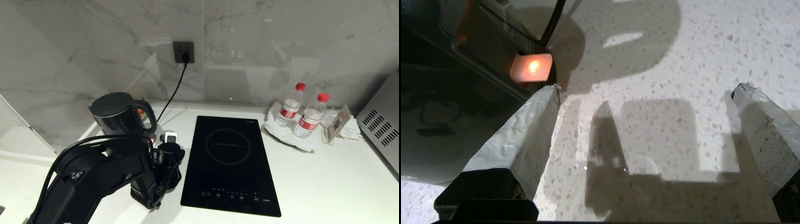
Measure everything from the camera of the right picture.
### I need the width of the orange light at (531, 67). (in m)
0.025 m.

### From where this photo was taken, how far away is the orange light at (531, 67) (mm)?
142 mm.

